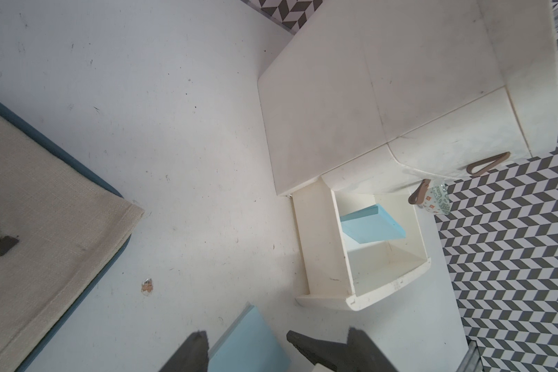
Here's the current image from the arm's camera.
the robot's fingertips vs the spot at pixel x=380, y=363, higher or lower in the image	higher
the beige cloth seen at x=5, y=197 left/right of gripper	left
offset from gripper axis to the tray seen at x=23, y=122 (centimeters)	left: 18 and up: 6
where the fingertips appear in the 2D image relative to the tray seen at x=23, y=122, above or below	below
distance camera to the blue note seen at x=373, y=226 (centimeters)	34
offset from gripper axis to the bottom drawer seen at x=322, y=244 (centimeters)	right: 7 and down: 8
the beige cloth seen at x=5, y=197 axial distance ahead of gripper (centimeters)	8
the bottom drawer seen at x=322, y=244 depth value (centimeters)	28
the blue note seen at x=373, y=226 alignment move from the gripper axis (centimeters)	right: 15 and down: 9
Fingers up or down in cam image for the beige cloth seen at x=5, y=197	up
